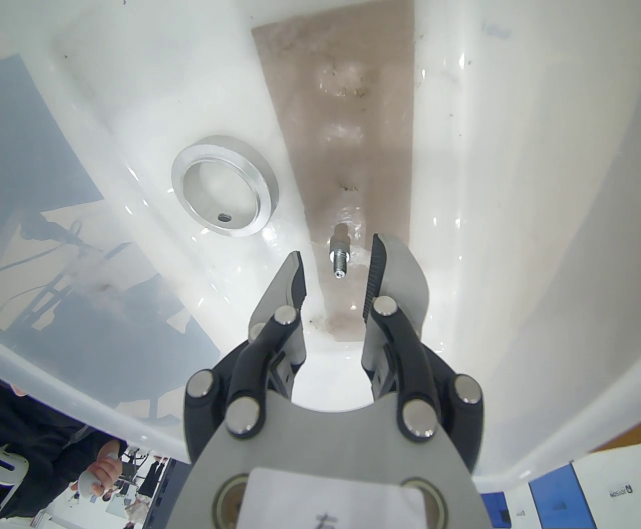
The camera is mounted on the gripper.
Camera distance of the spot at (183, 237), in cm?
The spot at (183, 237) appears at a camera distance of 14.6 cm.
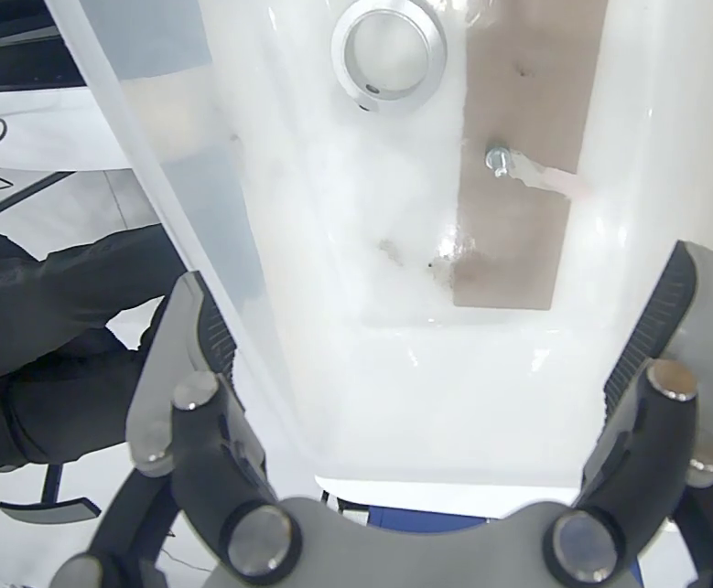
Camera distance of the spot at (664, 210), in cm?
The spot at (664, 210) appears at a camera distance of 20.1 cm.
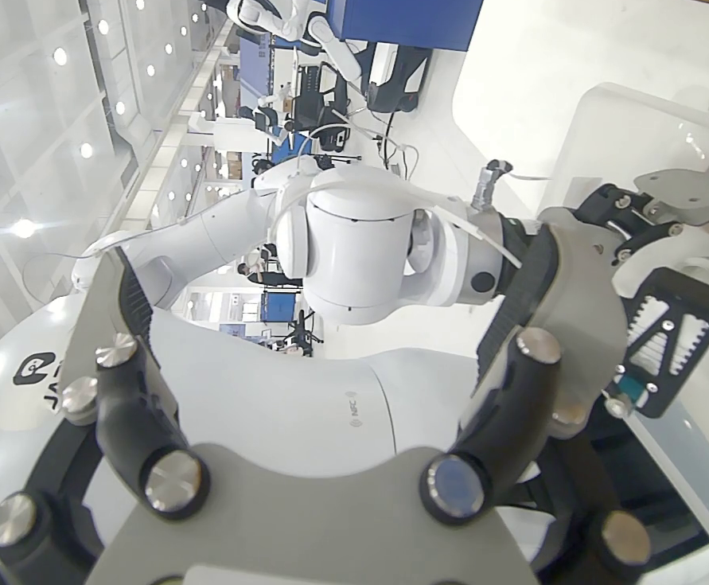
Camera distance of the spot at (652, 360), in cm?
The spot at (652, 360) appears at a camera distance of 19.7 cm.
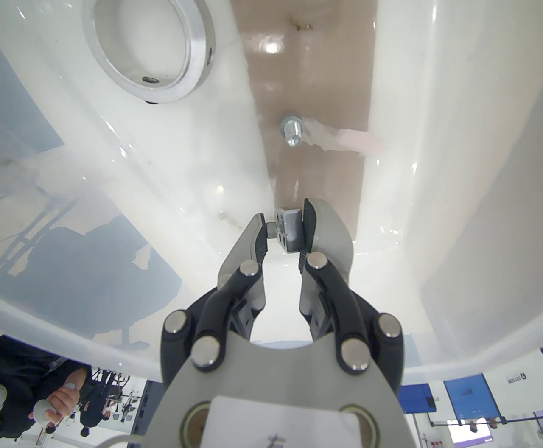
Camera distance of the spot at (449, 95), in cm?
The spot at (449, 95) appears at a camera distance of 10.5 cm.
